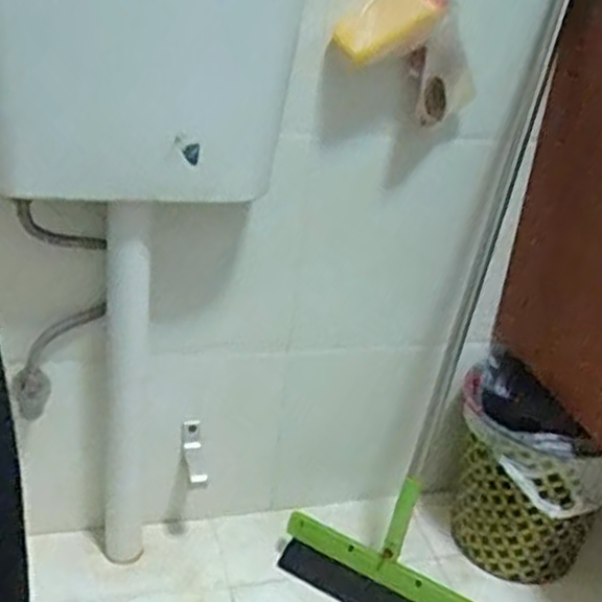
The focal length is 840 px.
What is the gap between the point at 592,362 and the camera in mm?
1140

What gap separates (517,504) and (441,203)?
40.3 centimetres

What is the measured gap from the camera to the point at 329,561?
1.12 meters

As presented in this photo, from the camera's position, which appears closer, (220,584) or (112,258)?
(112,258)

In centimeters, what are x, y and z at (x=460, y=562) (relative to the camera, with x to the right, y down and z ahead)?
(22.6, 37.2, 118.7)

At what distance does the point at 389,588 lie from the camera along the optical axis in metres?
1.08

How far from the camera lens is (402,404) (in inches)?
47.98

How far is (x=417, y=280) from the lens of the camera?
3.756 feet

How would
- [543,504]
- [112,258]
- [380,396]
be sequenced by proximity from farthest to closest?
[380,396] → [543,504] → [112,258]

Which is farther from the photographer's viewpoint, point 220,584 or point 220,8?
point 220,584

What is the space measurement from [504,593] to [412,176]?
0.58 metres

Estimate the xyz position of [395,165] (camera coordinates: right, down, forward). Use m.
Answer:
(0.115, -0.165, 1.019)

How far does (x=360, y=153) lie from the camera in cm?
99.9

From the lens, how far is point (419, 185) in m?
1.05

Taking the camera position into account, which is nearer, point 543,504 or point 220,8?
point 220,8

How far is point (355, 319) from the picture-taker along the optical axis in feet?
3.96

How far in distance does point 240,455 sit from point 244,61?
57.4 cm

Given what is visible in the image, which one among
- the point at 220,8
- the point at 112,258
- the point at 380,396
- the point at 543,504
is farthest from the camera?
the point at 380,396

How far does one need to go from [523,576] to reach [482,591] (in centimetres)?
6.5

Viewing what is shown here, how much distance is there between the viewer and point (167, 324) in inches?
41.40

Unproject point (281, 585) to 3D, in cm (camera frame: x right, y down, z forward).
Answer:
(-2.6, 38.1, 112.1)

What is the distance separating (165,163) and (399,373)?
0.52m

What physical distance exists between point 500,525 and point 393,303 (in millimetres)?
334
